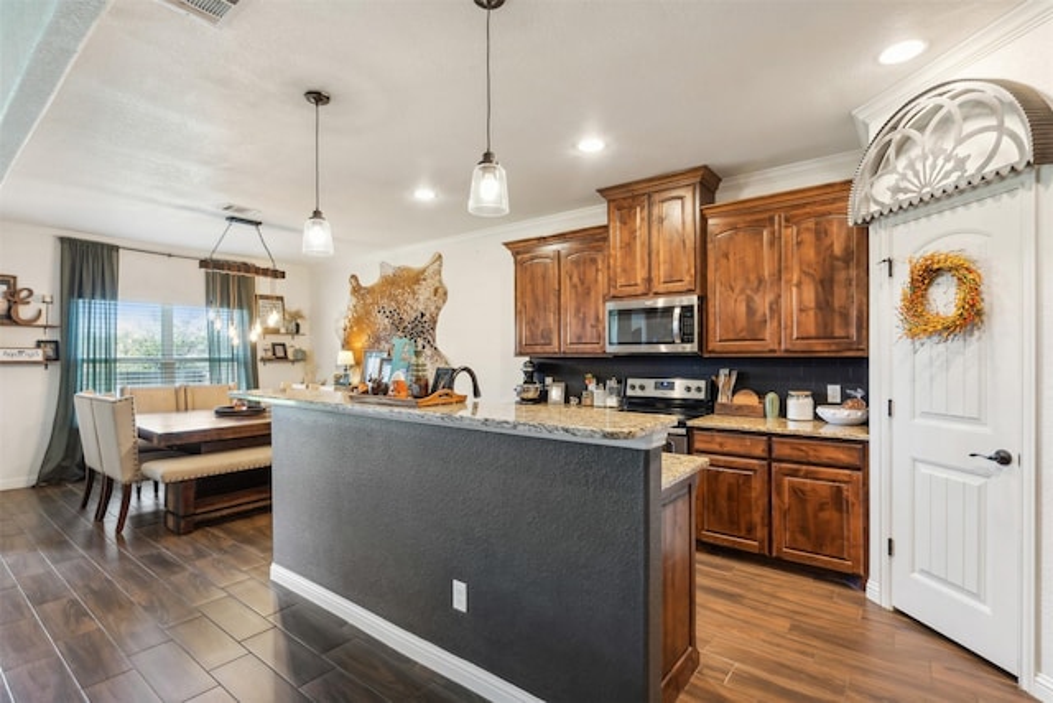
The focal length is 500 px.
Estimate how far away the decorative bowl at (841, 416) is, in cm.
307.2
